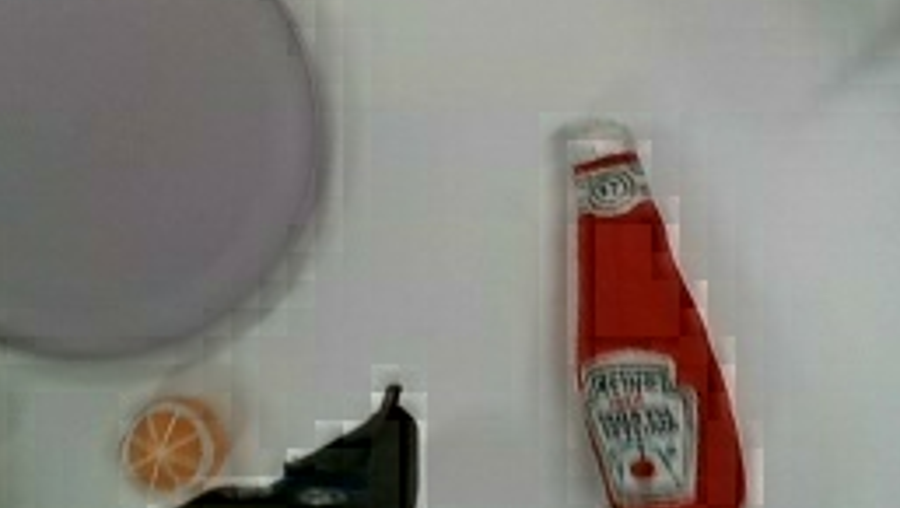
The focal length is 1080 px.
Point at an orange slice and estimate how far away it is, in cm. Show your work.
Pixel: (176, 446)
Opposite edges: (124, 446), (225, 446)
Size in pixels = 225 - 124 = 101 px
Real size ≈ 5.1 cm
Distance = focal length * real size / size in pixels = 1080 * 5.1 / 101 = 54.5 cm
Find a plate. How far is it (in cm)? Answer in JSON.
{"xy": [89, 155], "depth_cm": 54.4}
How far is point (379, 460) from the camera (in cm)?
13.4
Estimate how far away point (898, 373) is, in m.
0.587
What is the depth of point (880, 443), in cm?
58.7
